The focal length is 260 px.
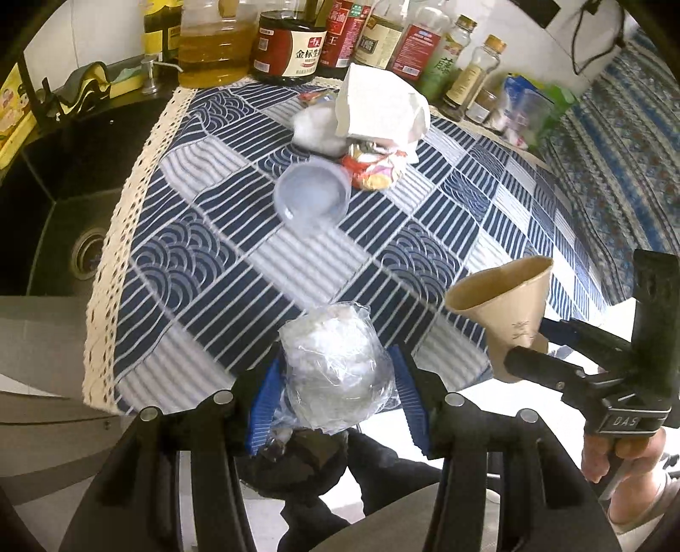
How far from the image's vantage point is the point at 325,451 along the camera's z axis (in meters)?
0.470

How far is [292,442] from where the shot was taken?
19.88 inches

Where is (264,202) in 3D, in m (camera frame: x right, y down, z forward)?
(-0.067, -0.071, 0.216)

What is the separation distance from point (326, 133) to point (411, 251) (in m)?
0.141

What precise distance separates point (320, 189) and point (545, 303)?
0.578ft

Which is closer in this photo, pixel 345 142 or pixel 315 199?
pixel 315 199

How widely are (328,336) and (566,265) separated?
477mm

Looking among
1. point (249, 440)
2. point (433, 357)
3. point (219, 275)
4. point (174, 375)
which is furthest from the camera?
point (433, 357)

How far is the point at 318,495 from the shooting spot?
390 mm

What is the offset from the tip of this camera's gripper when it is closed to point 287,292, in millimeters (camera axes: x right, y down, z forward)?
(-39, -28, 61)

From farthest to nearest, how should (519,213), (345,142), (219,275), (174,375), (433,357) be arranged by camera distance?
(519,213), (345,142), (433,357), (219,275), (174,375)

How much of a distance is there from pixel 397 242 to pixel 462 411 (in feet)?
0.613

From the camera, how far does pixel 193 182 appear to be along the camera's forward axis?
0.203 m

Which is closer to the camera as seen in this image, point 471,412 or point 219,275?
point 471,412

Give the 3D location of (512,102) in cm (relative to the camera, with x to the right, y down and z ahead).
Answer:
(36.4, -38.4, 36.7)

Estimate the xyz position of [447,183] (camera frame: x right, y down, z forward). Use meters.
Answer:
(0.135, -0.128, 0.298)

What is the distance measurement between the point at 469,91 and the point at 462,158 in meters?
0.146

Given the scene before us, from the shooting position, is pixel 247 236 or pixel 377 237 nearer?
pixel 247 236

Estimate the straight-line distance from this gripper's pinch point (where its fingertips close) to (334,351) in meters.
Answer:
0.035

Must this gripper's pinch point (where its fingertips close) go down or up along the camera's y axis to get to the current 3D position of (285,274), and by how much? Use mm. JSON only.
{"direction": "up", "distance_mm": 42}

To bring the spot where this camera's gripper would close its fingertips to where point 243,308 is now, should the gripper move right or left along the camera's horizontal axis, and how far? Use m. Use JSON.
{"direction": "left", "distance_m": 0.070}

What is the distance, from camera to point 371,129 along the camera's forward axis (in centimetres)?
20.5

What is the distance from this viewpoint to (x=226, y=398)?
7.5 centimetres

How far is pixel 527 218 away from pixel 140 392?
0.522 meters

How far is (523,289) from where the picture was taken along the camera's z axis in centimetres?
12.2

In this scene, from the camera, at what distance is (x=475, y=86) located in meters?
0.314

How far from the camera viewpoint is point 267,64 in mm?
260
